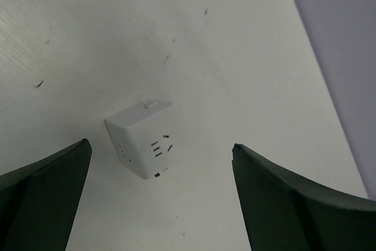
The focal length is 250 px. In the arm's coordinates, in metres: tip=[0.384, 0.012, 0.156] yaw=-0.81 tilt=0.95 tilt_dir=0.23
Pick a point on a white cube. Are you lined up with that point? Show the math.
White cube: at (138, 138)
Where the gripper would land if lowered straight down: (87, 122)
Error right in the image ≈ 0.028 m
Error up in the image ≈ -0.010 m
Image right, in the arm's axes = (cos(yaw), sin(yaw)) = (cos(-0.81), sin(-0.81)) = (0.689, -0.724)
Image up, in the arm's axes = (-sin(yaw), cos(yaw)) = (0.724, 0.689)
Move = error right * image right + error up * image up = 0.028 * (0.689, -0.724) + (-0.010) * (0.724, 0.689) = (0.012, -0.027) m
New position = tip + move = (0.384, 0.012) + (0.012, -0.027) = (0.396, -0.015) m
Distance to move = sqrt(0.012^2 + (-0.027)^2) = 0.030 m
Lined up (within 0.02 m)? 0.030 >= 0.02, so no
